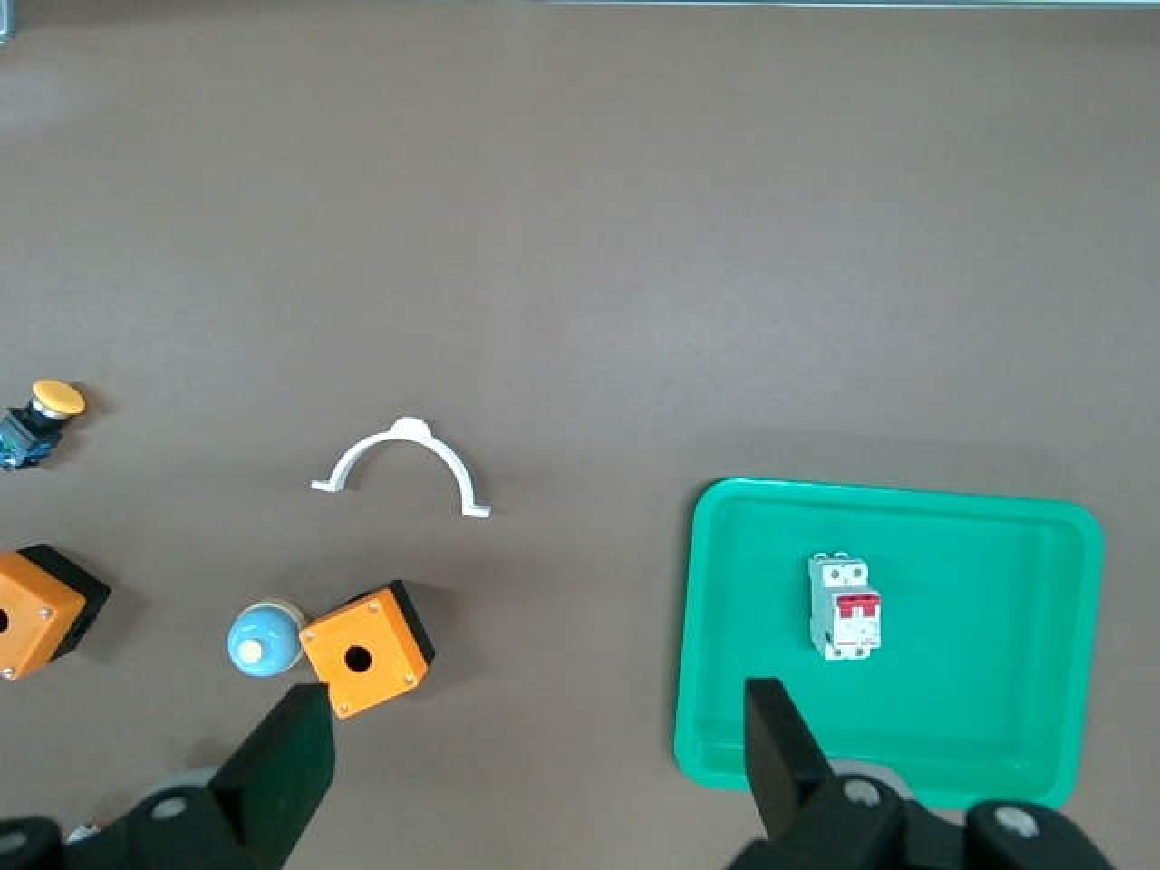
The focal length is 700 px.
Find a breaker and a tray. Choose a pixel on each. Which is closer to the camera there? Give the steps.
Breaker: pixel (843, 602), depth ≈ 53.2 cm
Tray: pixel (968, 702), depth ≈ 59.9 cm
Depths: 53.2 < 59.9
Answer: breaker
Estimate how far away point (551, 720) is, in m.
0.614
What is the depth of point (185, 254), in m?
0.598
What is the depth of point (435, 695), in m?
0.616
